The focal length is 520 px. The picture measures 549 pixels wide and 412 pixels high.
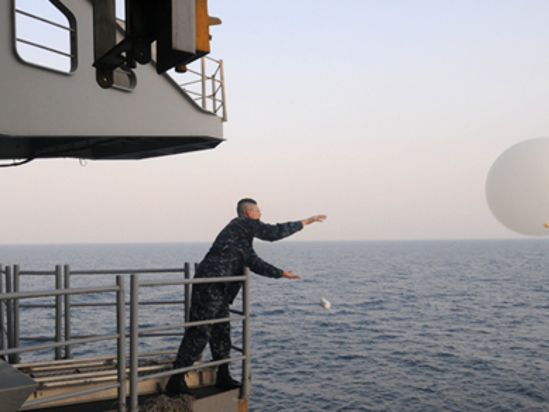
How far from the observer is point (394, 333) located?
33.3 metres

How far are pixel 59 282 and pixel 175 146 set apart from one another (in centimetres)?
324

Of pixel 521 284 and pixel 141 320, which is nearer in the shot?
pixel 141 320

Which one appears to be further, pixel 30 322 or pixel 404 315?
pixel 404 315

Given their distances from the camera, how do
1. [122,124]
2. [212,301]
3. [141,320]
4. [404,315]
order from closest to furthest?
[212,301] → [122,124] → [141,320] → [404,315]

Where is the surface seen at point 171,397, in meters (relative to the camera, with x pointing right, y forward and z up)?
(-1.03, 5.12, -1.90)

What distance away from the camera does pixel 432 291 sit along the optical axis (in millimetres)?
57911

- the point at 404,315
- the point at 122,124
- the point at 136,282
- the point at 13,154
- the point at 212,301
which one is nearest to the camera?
the point at 136,282

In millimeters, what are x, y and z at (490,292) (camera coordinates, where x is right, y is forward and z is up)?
(22739, 59525, -9265)

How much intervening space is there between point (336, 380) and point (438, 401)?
3.96m

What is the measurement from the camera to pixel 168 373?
4772 mm

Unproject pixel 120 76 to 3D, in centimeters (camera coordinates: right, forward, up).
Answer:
(-90, 295, 76)

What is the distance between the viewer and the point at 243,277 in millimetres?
5314

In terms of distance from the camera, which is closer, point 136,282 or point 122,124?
point 136,282

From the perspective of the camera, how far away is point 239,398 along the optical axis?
5753mm

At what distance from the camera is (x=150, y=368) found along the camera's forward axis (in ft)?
17.8

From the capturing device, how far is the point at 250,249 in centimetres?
580

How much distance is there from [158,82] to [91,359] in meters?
4.10

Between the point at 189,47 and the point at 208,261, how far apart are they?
348 cm

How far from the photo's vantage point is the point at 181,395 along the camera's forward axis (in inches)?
202

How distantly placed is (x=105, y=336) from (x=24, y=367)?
5.57ft

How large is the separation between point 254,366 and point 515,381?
433 inches

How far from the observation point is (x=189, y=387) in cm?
576
